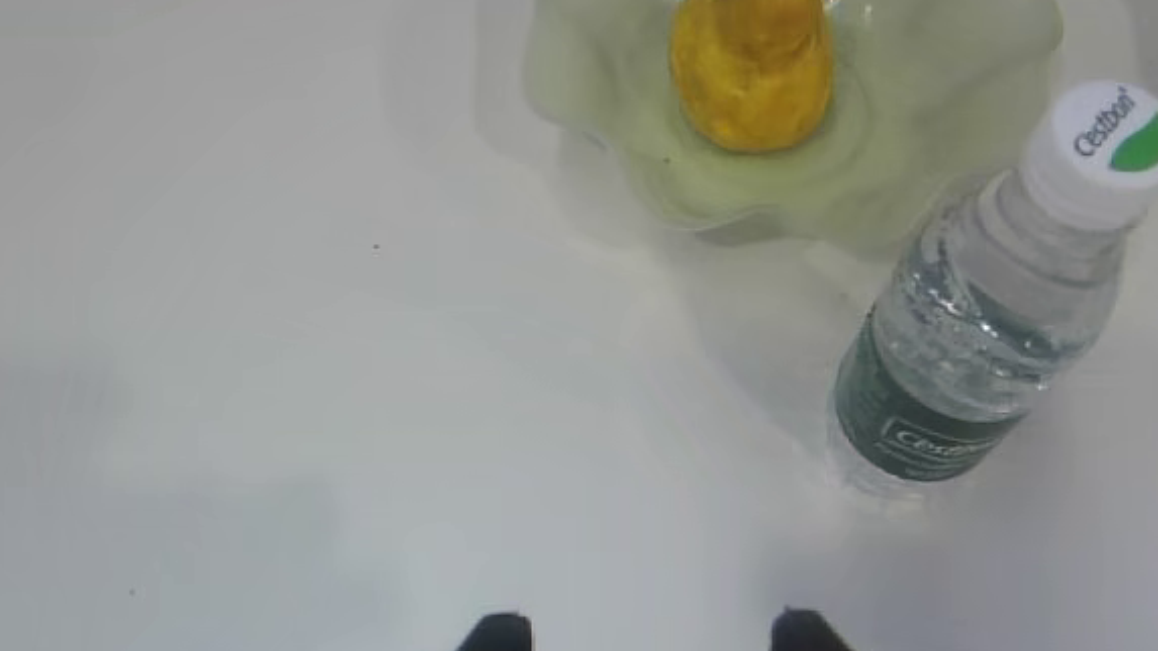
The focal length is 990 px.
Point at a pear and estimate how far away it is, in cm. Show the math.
Position in the image: (752, 61)
Endpoints: (669, 62), (829, 62)
Span in pixels = 829 − 669 = 160 px
Physical span ≈ 6.4 cm
Depth = focal length × physical span ÷ span in pixels = 990 × 6.4 ÷ 160 = 39.6 cm
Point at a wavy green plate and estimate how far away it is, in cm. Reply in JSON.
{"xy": [593, 91], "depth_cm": 41.4}
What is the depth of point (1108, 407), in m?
0.397
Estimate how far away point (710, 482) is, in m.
0.378
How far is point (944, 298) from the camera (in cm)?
27.3
